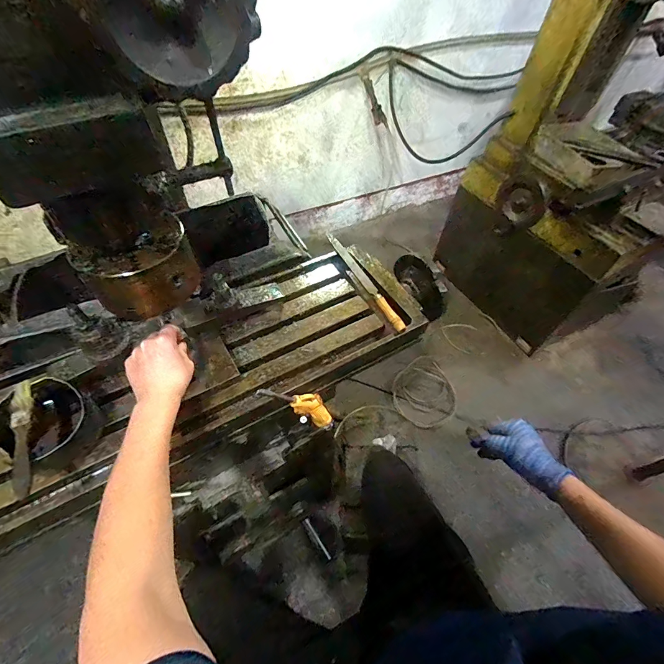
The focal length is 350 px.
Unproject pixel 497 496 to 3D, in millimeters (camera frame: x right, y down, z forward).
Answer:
(613, 610, 1291)

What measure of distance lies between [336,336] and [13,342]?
0.503 m

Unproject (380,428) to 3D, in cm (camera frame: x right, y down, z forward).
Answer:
(17.4, 34.2, 123.8)

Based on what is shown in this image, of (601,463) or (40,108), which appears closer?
(40,108)

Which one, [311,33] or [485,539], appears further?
[311,33]

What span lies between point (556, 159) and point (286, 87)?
3.557 feet

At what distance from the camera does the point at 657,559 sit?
387mm

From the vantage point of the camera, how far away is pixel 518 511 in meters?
1.253

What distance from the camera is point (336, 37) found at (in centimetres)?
142.6

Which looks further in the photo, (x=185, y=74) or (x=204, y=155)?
(x=204, y=155)

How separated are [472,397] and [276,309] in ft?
4.591

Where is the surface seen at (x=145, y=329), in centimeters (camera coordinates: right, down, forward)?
(-28.2, -0.4, 52.6)

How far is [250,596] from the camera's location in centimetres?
56.4

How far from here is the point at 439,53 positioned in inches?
66.85

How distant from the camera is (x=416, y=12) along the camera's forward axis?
150.4 centimetres

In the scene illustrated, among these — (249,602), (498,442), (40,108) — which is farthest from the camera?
(249,602)

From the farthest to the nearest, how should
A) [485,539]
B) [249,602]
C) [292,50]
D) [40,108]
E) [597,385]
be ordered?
1. [597,385]
2. [292,50]
3. [485,539]
4. [249,602]
5. [40,108]

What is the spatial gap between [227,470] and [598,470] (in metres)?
1.456

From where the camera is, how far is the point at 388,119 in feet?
5.466

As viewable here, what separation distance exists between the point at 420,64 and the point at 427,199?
0.889m

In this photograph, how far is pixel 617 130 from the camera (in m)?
1.206

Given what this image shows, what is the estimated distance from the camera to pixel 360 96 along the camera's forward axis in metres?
1.611

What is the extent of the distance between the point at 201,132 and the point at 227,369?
127.0 centimetres
